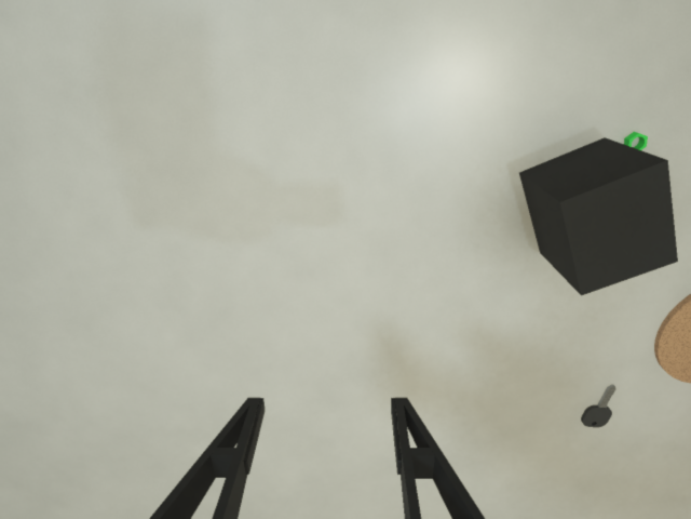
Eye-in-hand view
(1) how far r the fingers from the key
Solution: 27.7 centimeters.
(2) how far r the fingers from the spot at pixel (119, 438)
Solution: 26.9 centimeters.
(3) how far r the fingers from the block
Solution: 15.6 centimeters.
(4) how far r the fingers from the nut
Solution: 22.2 centimeters.
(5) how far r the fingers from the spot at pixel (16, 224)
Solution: 22.7 centimeters.
